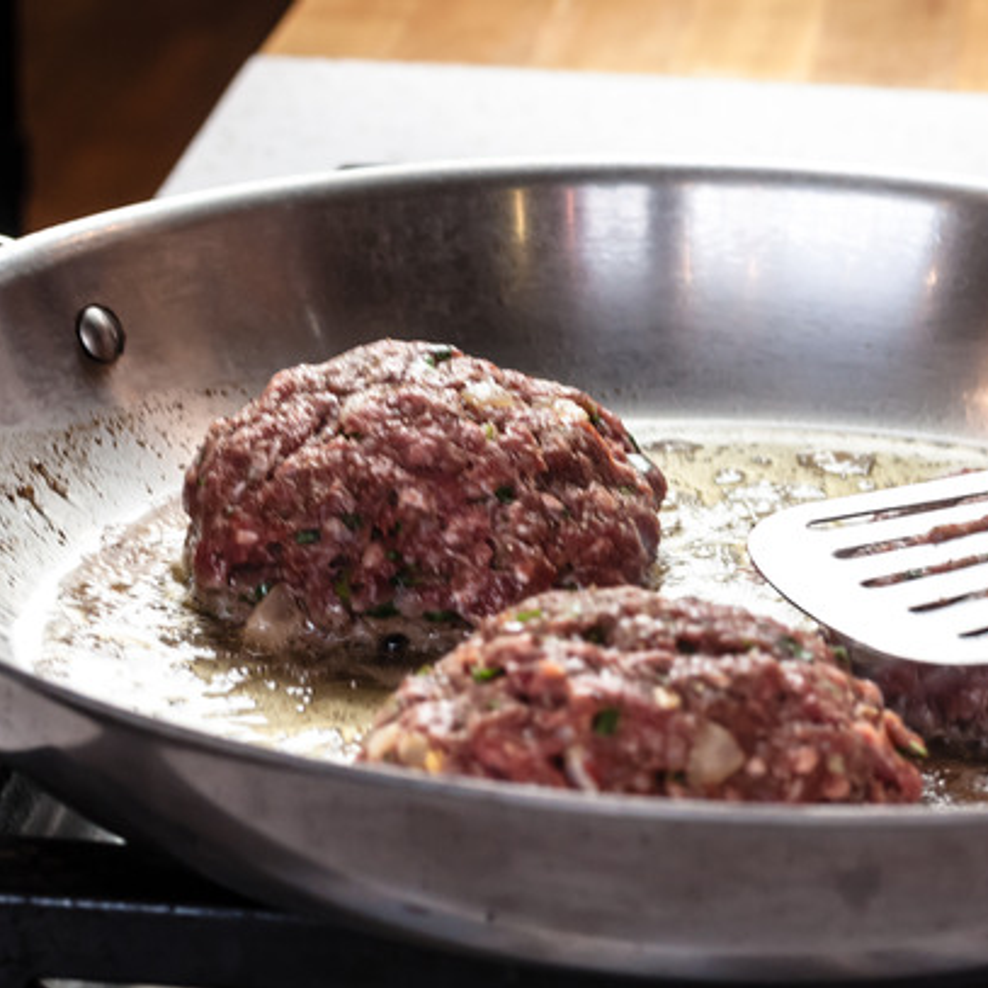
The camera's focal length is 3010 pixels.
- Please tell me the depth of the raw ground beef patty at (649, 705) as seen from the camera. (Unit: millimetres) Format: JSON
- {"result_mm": 485}
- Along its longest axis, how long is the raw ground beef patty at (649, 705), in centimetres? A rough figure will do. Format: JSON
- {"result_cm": 9}
